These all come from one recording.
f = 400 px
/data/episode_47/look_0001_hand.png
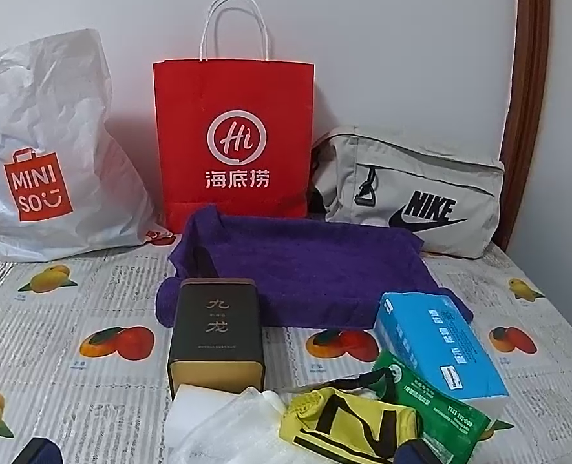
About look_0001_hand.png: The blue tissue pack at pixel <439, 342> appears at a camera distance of 35.0 cm.
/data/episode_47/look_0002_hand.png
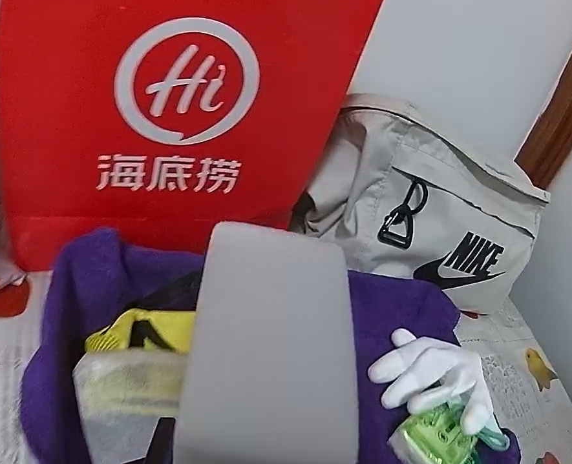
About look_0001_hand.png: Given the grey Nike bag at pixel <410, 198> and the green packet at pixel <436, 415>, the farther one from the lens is the grey Nike bag.
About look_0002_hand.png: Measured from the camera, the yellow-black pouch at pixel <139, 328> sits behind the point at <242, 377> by 16.7 cm.
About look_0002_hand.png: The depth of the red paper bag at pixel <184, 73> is 21.6 cm.
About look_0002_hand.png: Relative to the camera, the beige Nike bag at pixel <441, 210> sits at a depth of 35.2 cm.
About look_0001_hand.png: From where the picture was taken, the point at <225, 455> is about 25.2 cm away.
